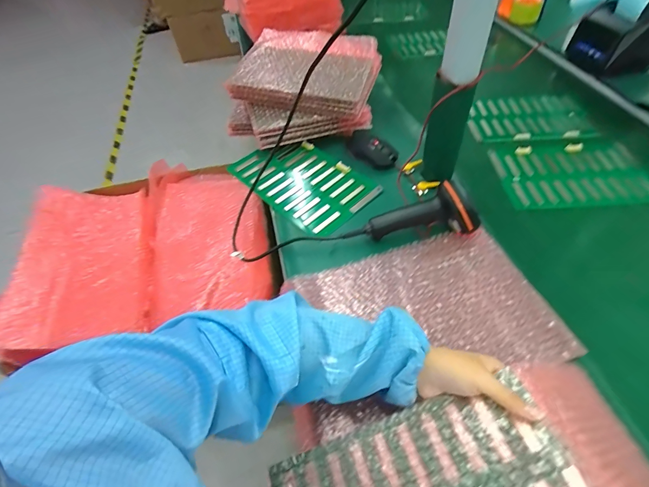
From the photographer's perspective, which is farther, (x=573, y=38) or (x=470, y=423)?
(x=573, y=38)

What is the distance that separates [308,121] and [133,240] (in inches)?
20.17

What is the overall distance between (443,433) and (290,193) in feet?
1.57

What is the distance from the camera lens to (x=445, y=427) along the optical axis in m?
0.33

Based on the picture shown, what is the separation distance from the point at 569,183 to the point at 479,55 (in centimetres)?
32.8

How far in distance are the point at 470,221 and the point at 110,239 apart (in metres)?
0.80

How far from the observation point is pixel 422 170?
2.245 ft

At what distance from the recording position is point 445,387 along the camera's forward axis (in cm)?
34.0

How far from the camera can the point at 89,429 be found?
0.678ft

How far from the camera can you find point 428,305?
49.9 cm

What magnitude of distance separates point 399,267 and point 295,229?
19.9 centimetres

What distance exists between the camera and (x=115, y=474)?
210mm

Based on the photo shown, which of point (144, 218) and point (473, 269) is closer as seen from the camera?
point (473, 269)

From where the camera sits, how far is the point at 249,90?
725 mm

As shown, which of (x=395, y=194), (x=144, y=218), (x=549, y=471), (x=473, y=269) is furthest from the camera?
(x=144, y=218)

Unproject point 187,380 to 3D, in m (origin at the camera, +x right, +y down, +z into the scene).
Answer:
(-0.113, 0.113, 0.291)

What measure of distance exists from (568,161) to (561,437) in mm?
609

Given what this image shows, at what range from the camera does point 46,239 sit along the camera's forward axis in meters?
0.80

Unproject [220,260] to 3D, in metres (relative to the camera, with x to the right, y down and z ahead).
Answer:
(-0.238, 0.038, 0.811)

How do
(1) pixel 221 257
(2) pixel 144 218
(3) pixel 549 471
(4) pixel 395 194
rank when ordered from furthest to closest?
(2) pixel 144 218
(1) pixel 221 257
(4) pixel 395 194
(3) pixel 549 471

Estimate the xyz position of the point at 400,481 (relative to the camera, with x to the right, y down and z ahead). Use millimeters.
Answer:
(71, 222, 321)

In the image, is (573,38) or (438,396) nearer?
(438,396)

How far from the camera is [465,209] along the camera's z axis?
0.56 m
